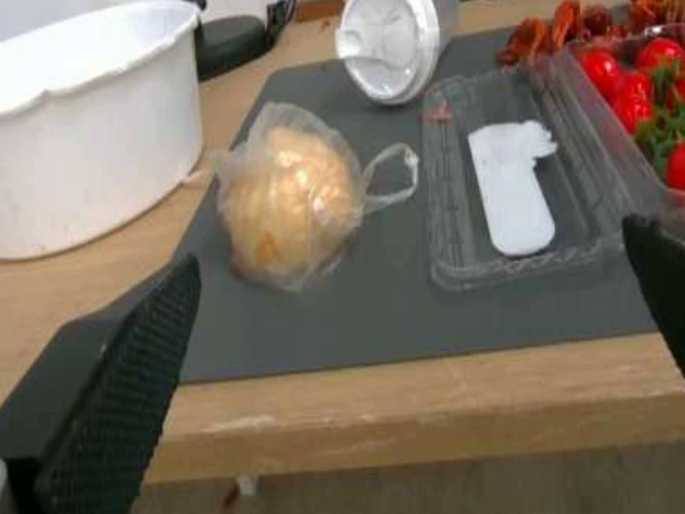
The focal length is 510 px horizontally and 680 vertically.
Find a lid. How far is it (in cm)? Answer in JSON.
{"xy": [388, 32], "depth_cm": 42.8}
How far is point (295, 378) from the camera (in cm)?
24.5
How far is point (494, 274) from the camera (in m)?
0.259
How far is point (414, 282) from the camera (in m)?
0.280
